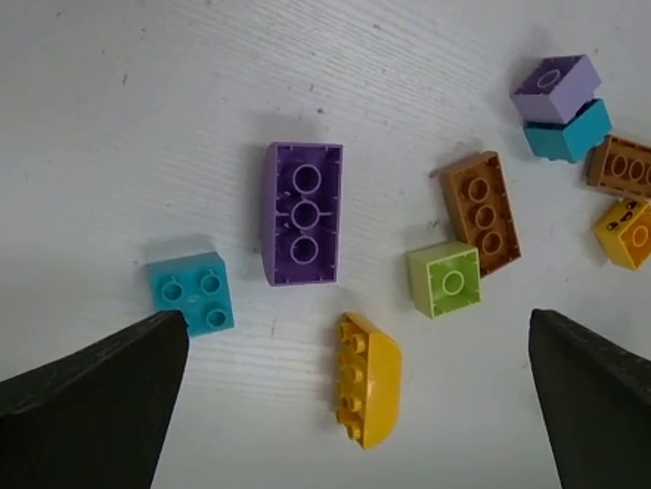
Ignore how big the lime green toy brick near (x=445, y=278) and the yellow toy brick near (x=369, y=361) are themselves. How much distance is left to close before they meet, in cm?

Approx. 2.4 centimeters.

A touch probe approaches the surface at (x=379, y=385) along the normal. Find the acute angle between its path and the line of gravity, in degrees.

Approx. 2°.

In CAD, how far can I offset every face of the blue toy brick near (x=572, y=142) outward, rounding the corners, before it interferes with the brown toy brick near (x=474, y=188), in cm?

Approx. 2.5 centimeters.

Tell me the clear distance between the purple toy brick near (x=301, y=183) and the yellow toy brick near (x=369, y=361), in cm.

Approx. 2.9 centimeters.

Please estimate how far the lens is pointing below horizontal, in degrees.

Approx. 66°.

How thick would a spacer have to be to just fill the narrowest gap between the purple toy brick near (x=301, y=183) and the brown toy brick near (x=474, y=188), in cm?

Approx. 6.1 centimeters.

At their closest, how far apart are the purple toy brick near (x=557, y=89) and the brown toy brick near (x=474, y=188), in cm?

Approx. 2.6 centimeters.

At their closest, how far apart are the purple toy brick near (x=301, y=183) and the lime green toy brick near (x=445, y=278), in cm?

Approx. 4.8 centimeters.

